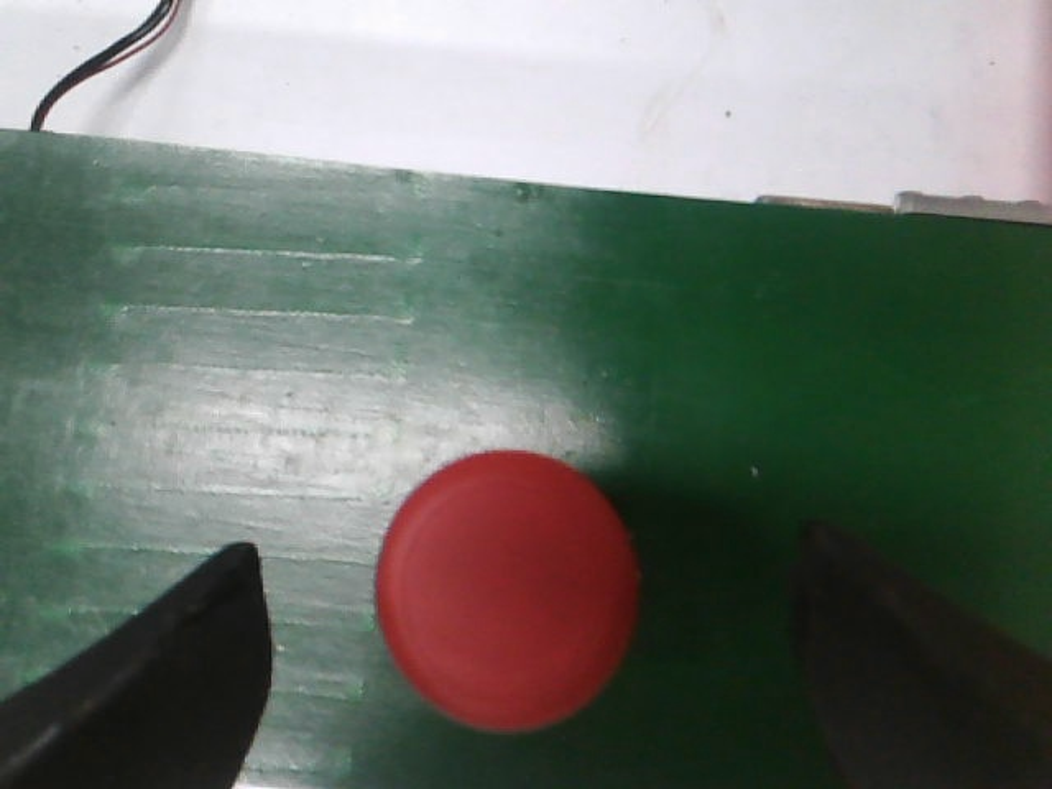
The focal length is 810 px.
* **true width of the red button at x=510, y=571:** 3.8 cm
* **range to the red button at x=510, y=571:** 11.3 cm
